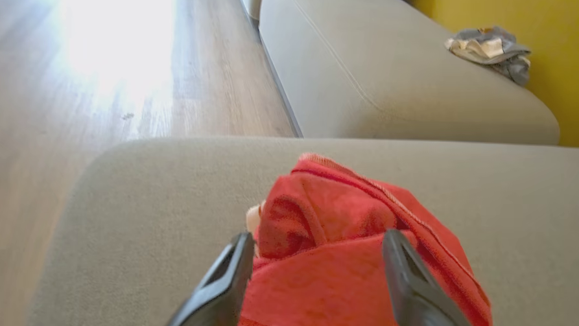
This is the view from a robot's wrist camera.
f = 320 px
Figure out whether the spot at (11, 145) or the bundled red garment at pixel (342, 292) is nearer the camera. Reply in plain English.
Looks like the bundled red garment at pixel (342, 292).
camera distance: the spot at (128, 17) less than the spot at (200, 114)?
nope
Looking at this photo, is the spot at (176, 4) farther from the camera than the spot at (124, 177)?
yep
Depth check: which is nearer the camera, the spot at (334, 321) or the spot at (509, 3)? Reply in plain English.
the spot at (334, 321)
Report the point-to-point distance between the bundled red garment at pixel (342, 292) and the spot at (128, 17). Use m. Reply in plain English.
approx 1.84 m
